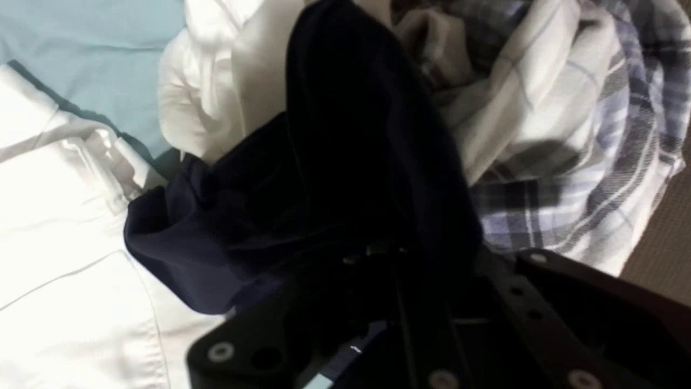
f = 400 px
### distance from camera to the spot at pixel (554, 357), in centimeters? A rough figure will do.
7 centimeters.

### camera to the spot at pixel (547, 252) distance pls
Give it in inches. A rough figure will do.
5 inches.

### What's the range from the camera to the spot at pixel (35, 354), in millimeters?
331 millimeters.

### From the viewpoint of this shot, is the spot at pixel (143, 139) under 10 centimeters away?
No.

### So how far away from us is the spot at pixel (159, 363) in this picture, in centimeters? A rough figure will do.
36 centimeters.

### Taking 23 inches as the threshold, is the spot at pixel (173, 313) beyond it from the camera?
No.

